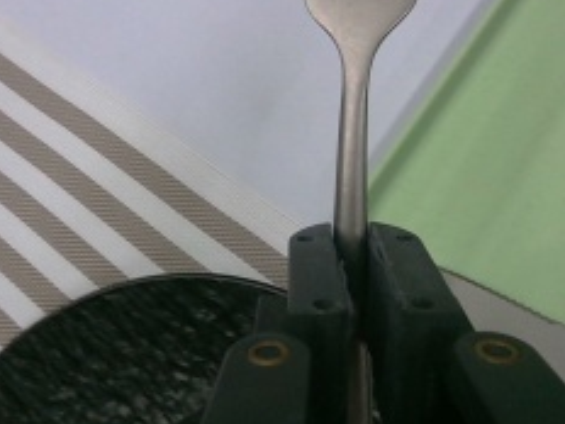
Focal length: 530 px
The depth of pixel <378, 25> is 0.101 metres.
The silver fork seen at <356, 86> appears at a camera distance of 0.102 metres.
The 3D distance between pixel <527, 186> and the silver fork seen at <356, 86> comes to 0.127 metres.
By my estimate, pixel <527, 186> is 0.199 metres from the camera.
